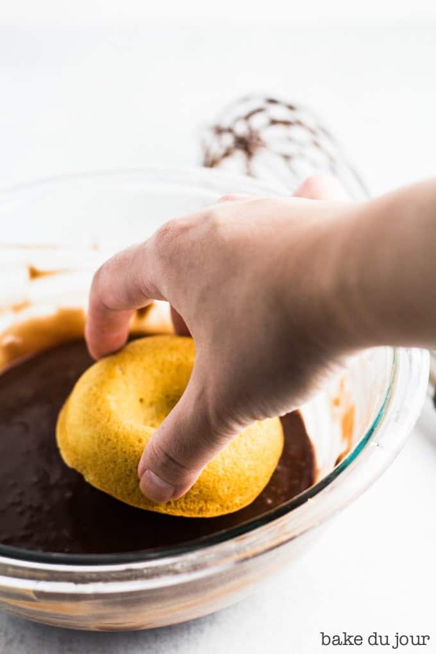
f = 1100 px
Before I do anything, I need to know how wide the yellow doughnut at (134, 418) is.
Answer:
That'd be about 3.0 in.
what depth is the yellow doughnut at (134, 418) at
Answer:
Roughly 15.6 in.
